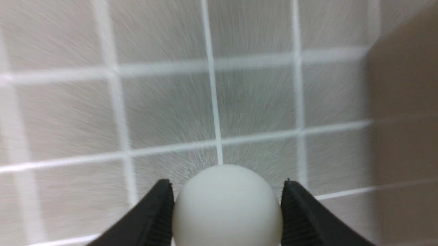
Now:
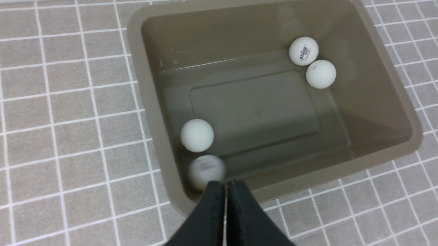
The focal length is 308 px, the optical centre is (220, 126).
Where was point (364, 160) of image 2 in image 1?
out of view
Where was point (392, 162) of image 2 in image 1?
out of view
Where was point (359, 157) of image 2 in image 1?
out of view
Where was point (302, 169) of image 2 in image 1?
out of view
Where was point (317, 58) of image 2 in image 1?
out of view
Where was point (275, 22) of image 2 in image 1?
out of view
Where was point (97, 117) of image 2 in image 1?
[219, 142]
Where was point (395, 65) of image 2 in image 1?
out of view
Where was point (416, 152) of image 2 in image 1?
out of view
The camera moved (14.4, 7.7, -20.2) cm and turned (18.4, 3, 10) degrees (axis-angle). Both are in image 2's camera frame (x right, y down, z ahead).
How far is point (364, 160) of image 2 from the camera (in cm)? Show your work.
Same point in image 1: out of view, so can't triangulate
Estimated depth: about 32.5 cm
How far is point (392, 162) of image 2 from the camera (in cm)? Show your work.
Same point in image 1: out of view, so can't triangulate
Estimated depth: about 45.7 cm
